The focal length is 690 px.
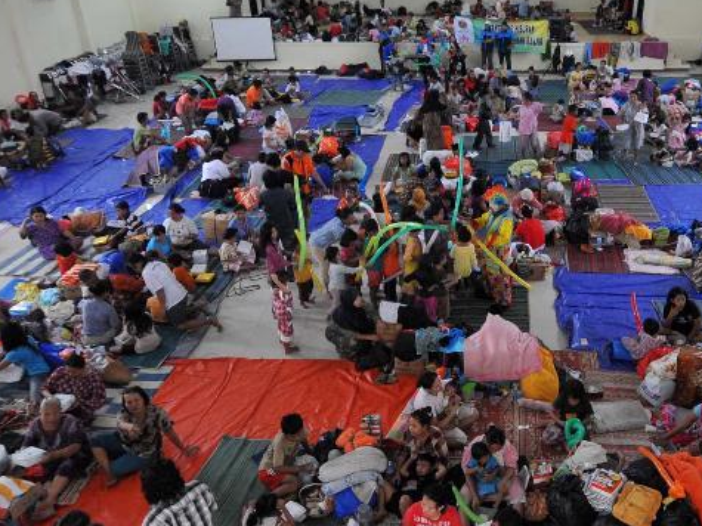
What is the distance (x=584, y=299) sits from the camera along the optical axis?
8335 millimetres

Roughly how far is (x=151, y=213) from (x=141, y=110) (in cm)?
709

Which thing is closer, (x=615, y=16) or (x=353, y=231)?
(x=353, y=231)

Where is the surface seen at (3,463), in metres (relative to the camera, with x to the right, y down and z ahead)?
(-2.86, 1.69, 6.39)

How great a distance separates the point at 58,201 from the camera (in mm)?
12732

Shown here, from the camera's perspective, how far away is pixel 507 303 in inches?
331

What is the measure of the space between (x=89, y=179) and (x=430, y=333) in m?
8.69

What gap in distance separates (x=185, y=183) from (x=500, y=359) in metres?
7.86

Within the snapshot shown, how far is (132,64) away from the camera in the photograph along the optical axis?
19508mm

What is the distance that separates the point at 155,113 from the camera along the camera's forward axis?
16.3 meters

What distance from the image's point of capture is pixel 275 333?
849cm

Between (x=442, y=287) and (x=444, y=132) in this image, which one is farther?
(x=444, y=132)

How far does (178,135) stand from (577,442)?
1090 centimetres

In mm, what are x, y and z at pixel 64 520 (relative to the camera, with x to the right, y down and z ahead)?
(-1502, 1383, 4011)

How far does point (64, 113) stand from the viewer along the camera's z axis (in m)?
17.2

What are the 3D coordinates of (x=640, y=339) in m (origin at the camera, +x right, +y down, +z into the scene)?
(3.14, 0.83, 7.08)

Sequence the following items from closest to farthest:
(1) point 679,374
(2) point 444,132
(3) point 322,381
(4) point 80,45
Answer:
1. (1) point 679,374
2. (3) point 322,381
3. (2) point 444,132
4. (4) point 80,45

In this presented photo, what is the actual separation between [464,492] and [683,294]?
3494 millimetres

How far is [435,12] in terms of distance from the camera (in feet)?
76.7

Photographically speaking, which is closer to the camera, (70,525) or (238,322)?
(70,525)

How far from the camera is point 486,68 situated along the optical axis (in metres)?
19.0

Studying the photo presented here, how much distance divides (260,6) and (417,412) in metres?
20.3

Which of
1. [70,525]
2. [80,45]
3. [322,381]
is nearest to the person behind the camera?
[70,525]
